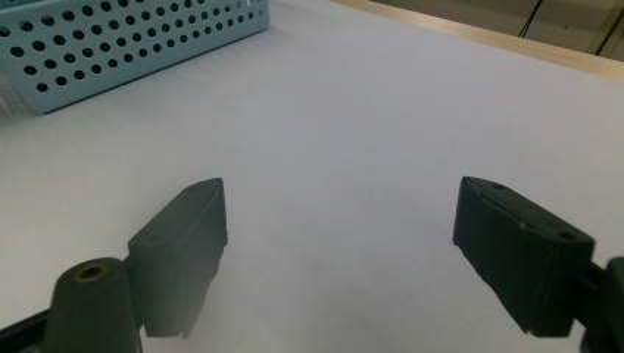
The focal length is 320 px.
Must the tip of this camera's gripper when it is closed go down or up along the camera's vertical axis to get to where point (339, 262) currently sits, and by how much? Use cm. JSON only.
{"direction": "down", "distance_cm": 4.0}

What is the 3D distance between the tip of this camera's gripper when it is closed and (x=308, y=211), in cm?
8.7

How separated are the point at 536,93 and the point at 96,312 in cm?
34.1

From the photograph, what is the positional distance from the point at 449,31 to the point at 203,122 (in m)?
0.342

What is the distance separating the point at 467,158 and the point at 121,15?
1.027 ft

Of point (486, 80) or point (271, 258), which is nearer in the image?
point (271, 258)

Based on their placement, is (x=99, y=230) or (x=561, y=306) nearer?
(x=561, y=306)

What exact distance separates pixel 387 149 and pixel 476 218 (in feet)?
0.498

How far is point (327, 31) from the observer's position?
0.395m

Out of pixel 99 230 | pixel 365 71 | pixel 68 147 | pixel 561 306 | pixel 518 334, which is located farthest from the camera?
pixel 365 71

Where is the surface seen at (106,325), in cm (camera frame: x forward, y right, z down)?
(4.9, -3.2, 2.3)

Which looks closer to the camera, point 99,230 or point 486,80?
point 99,230

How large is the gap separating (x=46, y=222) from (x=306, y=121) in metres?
0.190

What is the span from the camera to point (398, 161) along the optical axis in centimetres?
22.7

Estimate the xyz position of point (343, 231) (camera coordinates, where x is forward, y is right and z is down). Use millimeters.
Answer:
(186, 19, 32)

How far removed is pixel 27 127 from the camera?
0.273 metres

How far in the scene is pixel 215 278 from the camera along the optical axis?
0.551 ft

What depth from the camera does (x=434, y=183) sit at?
21.0cm

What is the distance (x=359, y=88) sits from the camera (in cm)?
29.6

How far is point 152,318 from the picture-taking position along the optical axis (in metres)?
0.067

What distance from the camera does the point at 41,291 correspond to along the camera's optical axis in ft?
0.545

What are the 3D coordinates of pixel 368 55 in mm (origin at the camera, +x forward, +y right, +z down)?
(345, 62, -131)

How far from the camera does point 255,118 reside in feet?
0.886

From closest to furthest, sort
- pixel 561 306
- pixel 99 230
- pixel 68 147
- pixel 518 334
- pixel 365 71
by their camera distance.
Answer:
pixel 561 306
pixel 518 334
pixel 99 230
pixel 68 147
pixel 365 71

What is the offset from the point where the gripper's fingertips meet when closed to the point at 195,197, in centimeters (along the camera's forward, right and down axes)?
(-2.8, -4.0, -0.1)

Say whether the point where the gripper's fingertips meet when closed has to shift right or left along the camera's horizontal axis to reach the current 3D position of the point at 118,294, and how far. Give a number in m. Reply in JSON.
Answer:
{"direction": "left", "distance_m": 0.043}

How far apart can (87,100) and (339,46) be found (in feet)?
0.863
